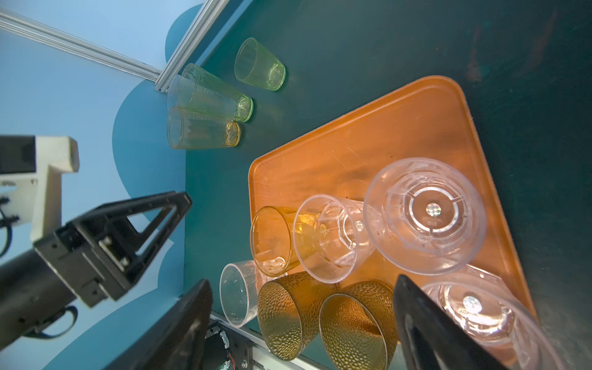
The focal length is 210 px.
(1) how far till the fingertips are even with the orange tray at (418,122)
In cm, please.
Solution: 18.4 centimeters
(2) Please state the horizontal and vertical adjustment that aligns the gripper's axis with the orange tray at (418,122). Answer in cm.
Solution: Right by 14.8 centimeters and up by 2.2 centimeters
